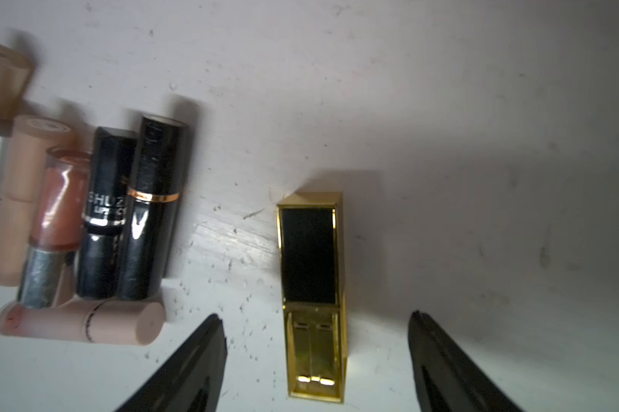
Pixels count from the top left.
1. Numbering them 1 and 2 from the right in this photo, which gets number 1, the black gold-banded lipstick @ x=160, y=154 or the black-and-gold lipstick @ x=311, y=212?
the black-and-gold lipstick
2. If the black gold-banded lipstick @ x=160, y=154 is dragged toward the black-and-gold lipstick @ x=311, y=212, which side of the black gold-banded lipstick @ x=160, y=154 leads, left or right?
right
